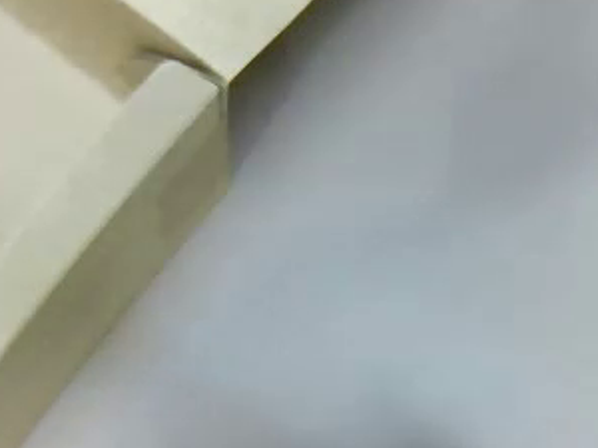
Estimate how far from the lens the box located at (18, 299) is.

16.3 cm

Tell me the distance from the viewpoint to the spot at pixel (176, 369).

24.8 cm

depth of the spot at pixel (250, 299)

25.5 cm

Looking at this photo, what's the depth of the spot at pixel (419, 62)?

28.2 cm

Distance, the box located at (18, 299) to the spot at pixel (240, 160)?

12.1 cm

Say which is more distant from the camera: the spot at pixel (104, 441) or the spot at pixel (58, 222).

the spot at pixel (104, 441)

